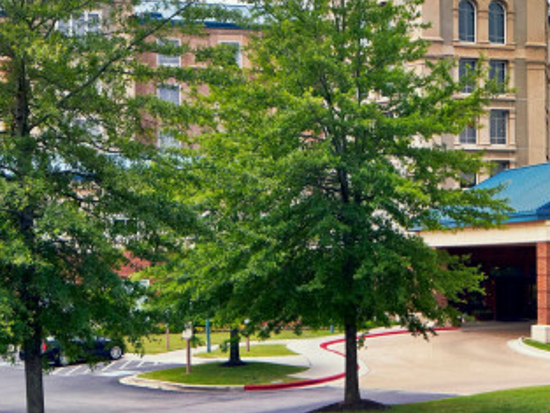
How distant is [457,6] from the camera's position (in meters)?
53.8

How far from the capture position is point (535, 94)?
183 ft

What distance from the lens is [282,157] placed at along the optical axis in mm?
20009

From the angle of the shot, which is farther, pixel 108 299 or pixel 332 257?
pixel 332 257

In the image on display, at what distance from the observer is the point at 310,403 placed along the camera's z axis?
2644 centimetres

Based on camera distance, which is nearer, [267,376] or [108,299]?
[108,299]

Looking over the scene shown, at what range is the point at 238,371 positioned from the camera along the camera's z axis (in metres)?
33.4

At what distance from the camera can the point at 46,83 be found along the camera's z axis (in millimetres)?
15808

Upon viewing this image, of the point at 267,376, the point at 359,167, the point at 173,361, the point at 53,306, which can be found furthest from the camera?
the point at 173,361

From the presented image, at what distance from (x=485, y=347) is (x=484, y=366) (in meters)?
5.97

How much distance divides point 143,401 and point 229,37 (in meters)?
42.4

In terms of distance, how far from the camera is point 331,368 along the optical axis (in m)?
35.0

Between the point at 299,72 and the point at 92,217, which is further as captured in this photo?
the point at 299,72

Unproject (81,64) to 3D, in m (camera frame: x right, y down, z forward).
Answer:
(-2.99, -2.24, 15.82)

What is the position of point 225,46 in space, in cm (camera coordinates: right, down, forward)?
(-82, -269, 1669)

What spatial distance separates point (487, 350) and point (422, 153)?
19009 millimetres

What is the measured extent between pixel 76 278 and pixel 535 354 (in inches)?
934

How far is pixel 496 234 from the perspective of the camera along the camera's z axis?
134 ft

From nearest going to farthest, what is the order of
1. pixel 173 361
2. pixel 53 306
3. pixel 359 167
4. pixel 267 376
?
pixel 53 306
pixel 359 167
pixel 267 376
pixel 173 361

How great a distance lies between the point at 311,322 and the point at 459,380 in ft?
34.7

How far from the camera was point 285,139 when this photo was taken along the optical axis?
20.6 metres

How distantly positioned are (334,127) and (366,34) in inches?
85.9

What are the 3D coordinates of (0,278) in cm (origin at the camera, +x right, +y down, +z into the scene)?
(-393, 102, 1509)
